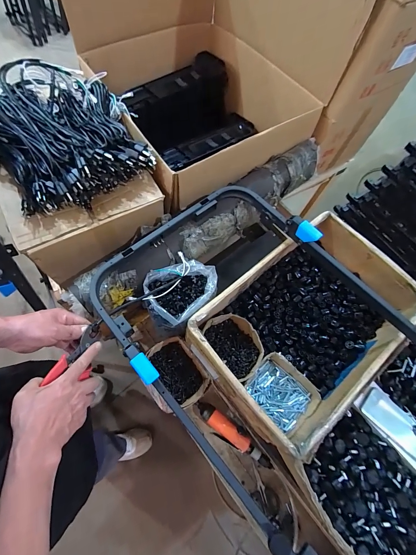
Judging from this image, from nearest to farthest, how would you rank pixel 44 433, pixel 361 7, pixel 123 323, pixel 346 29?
pixel 44 433
pixel 123 323
pixel 361 7
pixel 346 29

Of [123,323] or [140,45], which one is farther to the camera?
[140,45]

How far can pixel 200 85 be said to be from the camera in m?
0.921

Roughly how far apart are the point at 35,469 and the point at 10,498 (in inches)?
1.40

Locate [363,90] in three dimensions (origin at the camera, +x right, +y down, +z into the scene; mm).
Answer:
(428, -518, 760)

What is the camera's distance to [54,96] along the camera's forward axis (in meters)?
0.660

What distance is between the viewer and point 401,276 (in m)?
0.697

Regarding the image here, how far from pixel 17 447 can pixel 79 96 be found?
78.1cm

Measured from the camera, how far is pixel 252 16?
0.890 m

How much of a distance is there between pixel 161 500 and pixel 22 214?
4.417 ft

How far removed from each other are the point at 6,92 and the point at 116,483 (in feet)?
4.769

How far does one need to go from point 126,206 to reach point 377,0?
0.715 m

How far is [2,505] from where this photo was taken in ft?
0.970

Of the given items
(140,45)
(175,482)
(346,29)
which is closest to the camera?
(346,29)

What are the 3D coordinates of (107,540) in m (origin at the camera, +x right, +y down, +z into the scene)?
(-0.421, 1.096, 1.010)

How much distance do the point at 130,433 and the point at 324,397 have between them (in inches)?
38.23

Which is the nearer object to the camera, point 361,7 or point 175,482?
point 361,7

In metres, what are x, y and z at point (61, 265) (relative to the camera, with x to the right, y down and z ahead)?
(-0.363, -0.028, 0.611)

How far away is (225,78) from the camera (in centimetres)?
96.0

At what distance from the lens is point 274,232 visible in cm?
95.2

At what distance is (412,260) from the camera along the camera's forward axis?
1.539 metres

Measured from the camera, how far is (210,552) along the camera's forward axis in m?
1.127

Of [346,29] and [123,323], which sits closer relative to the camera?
[123,323]
